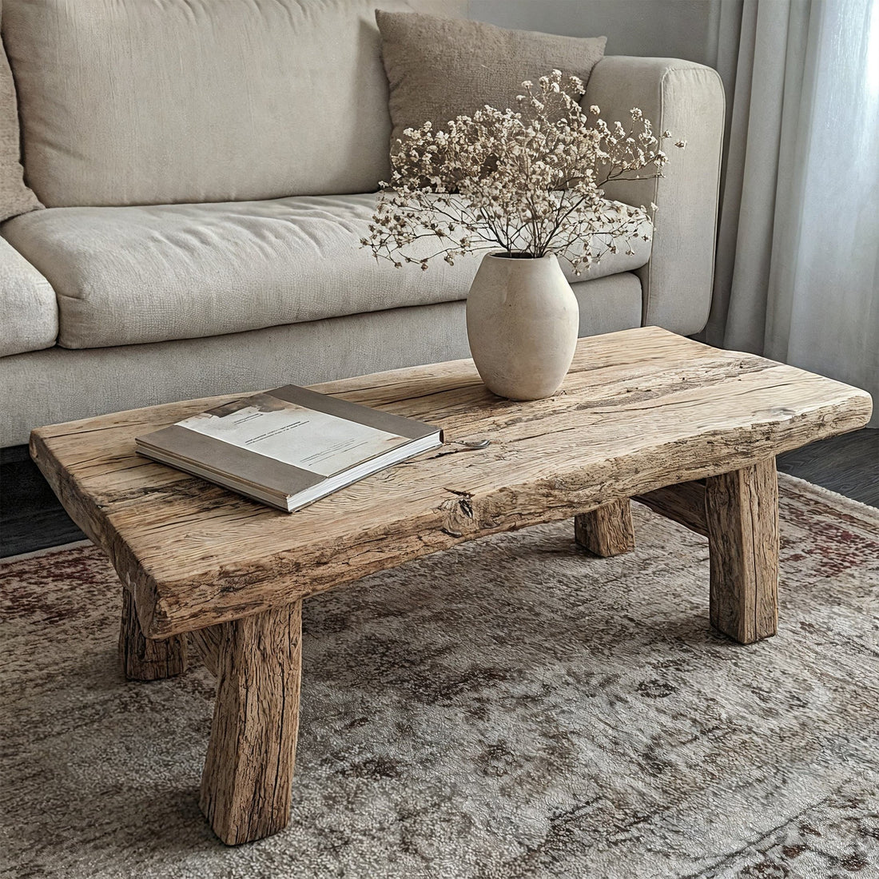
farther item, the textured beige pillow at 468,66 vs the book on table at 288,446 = textured beige pillow
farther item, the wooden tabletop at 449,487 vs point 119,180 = point 119,180
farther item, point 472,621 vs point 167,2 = point 167,2
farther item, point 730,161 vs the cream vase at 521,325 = point 730,161
